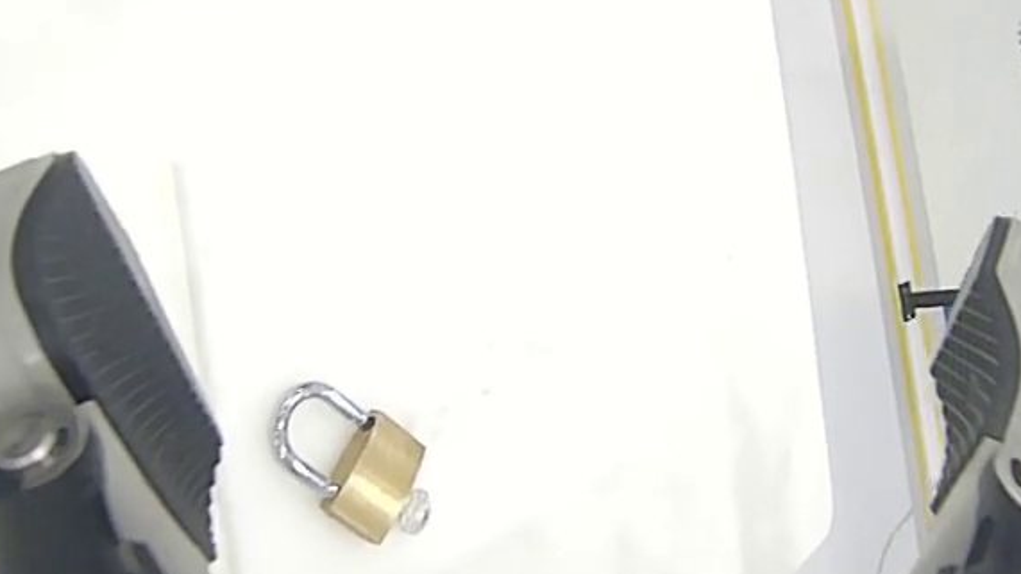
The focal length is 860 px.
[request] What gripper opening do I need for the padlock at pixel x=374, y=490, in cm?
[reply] ~4.2 centimetres
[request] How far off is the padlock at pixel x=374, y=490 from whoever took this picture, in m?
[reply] ~0.361 metres
